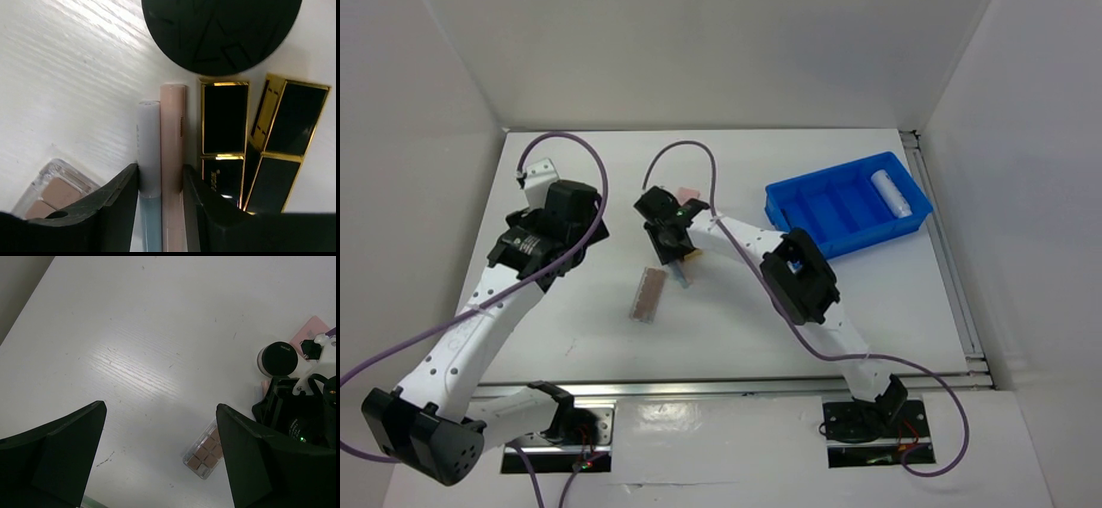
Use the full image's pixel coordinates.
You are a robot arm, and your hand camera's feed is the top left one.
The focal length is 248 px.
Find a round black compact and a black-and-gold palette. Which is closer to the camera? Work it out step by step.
Round black compact: at (222, 19), depth ~ 9.7 cm
Black-and-gold palette: at (224, 124), depth ~ 11.8 cm
Compare the depths: 9.7 < 11.8
Answer: round black compact
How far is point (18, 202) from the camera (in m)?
0.160
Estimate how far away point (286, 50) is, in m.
0.124
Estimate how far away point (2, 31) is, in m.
0.124
